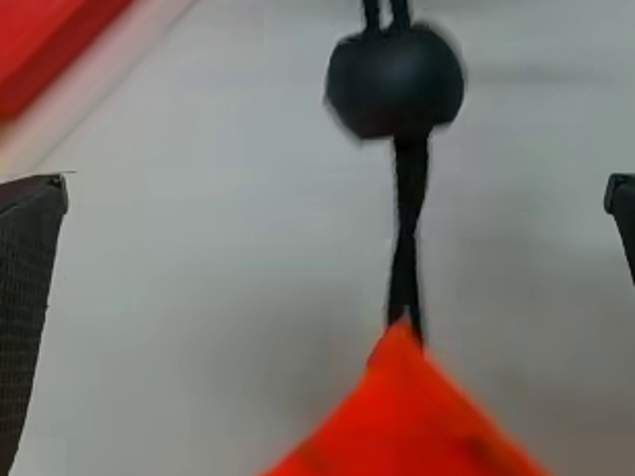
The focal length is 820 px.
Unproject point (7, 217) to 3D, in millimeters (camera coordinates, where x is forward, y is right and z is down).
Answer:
(80, -31, -2)

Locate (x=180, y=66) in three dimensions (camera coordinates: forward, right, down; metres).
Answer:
(0.283, -0.049, -0.061)

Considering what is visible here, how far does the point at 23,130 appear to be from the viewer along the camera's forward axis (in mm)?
310

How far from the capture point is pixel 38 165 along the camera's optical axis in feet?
0.94

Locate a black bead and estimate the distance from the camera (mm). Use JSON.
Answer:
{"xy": [394, 83], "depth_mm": 106}

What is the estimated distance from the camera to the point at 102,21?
330mm

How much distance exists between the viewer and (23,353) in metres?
0.09

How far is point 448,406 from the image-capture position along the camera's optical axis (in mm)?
141

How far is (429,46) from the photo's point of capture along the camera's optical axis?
0.350ft

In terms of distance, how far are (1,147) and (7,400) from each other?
10.02 inches

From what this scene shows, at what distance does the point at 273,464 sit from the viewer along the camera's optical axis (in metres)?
0.15

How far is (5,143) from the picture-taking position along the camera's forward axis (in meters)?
0.31
